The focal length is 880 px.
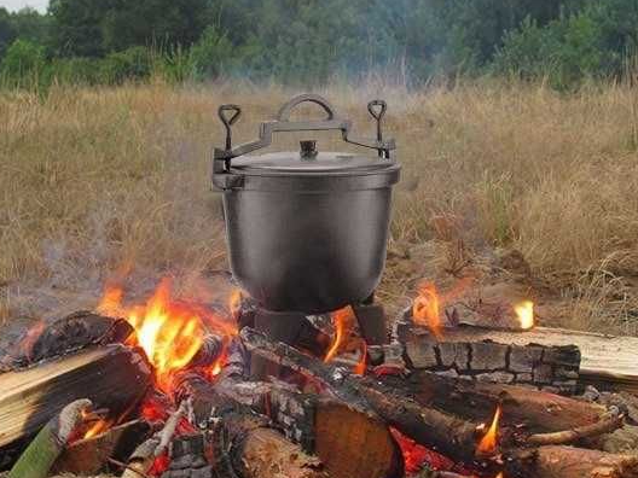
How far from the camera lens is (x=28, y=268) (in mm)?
4749

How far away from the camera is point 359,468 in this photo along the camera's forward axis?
2422mm

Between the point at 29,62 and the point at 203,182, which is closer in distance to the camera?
the point at 203,182

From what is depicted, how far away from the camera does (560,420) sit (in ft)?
8.41

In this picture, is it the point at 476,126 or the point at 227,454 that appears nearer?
the point at 227,454

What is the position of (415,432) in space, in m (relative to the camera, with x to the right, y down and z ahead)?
(0.27, 0.54, 2.46)

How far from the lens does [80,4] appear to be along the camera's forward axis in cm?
3177

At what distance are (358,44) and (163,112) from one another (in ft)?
23.0

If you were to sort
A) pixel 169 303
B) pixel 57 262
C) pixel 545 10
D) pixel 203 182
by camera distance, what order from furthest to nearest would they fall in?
pixel 545 10 > pixel 203 182 > pixel 57 262 > pixel 169 303

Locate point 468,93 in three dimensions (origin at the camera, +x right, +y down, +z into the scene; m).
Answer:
(1.70, -1.66, 10.11)

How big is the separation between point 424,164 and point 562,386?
4.21m

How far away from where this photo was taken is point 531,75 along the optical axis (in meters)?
11.6

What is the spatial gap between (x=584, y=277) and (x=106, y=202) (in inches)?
120

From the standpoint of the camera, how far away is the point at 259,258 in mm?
2835

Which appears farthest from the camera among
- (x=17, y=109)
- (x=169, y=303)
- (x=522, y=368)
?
(x=17, y=109)

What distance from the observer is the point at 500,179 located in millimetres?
5923

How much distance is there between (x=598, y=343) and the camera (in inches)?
134

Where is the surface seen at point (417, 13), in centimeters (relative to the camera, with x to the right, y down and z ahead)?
(175, -401, 1578)

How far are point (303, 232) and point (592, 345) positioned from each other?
51.9 inches

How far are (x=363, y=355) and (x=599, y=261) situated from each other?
2319mm

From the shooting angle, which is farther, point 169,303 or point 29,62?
point 29,62

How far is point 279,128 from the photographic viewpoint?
2.72 m

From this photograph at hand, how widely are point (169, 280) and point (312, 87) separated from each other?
1006 cm
